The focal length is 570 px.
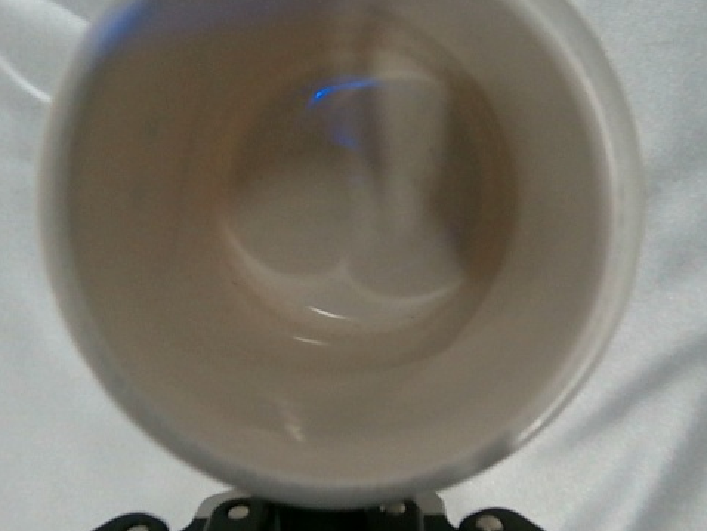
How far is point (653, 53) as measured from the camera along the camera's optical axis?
0.166 metres

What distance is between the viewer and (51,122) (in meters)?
0.178

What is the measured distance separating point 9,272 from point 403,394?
14.1cm

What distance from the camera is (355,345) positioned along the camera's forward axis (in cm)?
16.3

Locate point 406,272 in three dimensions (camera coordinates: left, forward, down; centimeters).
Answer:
(-1.6, 17.0, 0.2)

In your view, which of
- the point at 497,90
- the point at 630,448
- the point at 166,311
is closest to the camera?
the point at 166,311

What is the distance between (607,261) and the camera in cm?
16.8

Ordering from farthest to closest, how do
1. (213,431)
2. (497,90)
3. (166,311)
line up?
(497,90), (166,311), (213,431)

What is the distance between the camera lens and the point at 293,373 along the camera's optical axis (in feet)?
0.448

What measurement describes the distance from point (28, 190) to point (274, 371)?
11.3cm

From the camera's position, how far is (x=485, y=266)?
169 millimetres

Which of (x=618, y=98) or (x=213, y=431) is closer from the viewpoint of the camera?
(x=213, y=431)

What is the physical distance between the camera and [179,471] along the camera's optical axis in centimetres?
20.4

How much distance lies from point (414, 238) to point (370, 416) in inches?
2.38

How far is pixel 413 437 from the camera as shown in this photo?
0.122 meters

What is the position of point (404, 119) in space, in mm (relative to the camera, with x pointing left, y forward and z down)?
(-15, 162, -42)

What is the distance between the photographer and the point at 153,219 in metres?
0.130

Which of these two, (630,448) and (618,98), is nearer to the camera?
(618,98)

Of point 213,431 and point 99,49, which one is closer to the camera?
point 213,431

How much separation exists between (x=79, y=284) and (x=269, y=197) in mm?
68

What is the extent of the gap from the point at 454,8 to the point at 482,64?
0.017m

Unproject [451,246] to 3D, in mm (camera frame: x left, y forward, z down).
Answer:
(-29, 167, -6)

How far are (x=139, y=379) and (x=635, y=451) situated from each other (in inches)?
6.57
